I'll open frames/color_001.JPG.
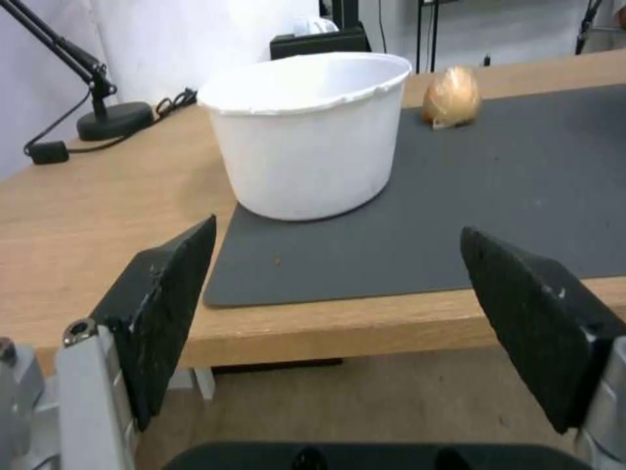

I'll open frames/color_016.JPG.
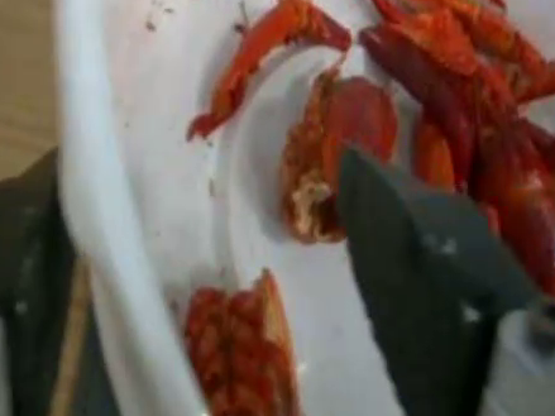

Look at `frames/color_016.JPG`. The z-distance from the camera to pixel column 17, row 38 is 18.7cm.
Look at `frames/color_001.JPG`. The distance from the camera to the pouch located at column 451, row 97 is 45.0cm.
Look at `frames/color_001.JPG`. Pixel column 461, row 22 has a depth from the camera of 276.2cm.
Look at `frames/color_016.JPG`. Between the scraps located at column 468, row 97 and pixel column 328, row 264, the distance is 6.2cm.
